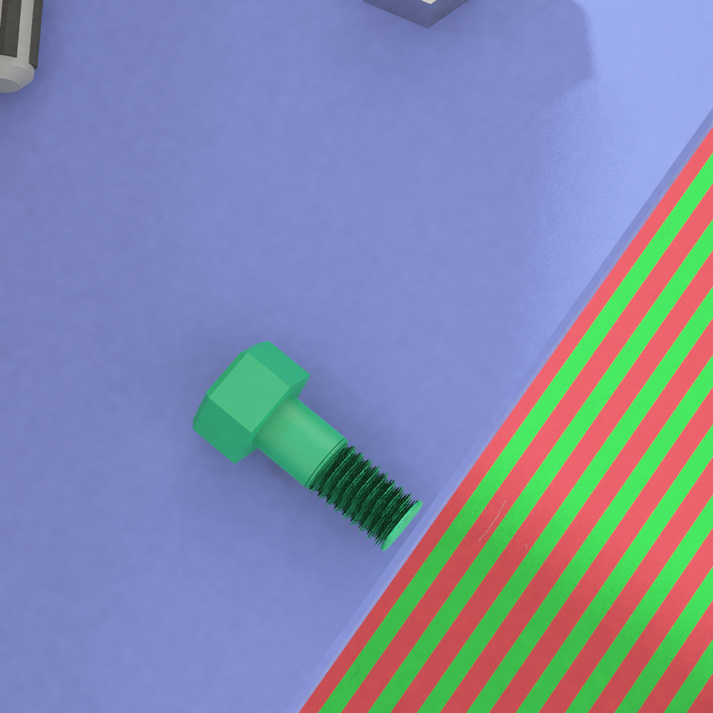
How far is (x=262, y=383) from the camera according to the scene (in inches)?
18.22

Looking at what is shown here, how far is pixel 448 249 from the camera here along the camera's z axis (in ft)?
1.627

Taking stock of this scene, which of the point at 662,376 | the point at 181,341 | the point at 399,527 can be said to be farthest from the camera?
the point at 662,376

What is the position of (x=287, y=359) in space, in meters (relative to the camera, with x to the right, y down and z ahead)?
(-0.017, 0.001, 0.475)

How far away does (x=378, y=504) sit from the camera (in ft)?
1.518

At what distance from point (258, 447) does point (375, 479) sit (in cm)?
3.0

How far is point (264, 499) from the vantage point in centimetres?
48.2

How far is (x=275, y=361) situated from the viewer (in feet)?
1.541

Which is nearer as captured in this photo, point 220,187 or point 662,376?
point 220,187

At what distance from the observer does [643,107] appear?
504 mm

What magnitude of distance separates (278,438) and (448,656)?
670 millimetres

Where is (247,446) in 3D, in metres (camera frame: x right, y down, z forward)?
(-0.026, 0.022, 0.470)

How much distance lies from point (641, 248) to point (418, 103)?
0.679 meters

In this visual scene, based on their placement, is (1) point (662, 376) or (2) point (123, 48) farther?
(1) point (662, 376)

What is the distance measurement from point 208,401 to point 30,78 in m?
0.100

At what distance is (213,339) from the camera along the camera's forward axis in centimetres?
49.1

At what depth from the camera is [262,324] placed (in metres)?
0.491
